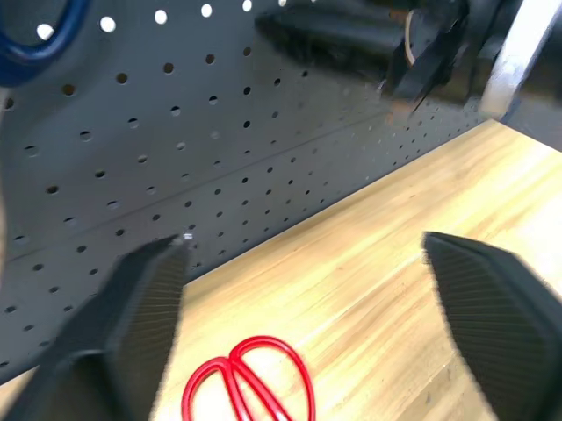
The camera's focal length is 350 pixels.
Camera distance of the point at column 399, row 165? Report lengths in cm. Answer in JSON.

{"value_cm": 43.7}

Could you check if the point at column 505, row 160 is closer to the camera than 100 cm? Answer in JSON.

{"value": true}

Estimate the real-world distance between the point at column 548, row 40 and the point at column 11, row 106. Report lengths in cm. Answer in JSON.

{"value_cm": 21.3}

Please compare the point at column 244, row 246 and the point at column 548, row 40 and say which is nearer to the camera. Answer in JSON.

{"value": "point at column 548, row 40"}

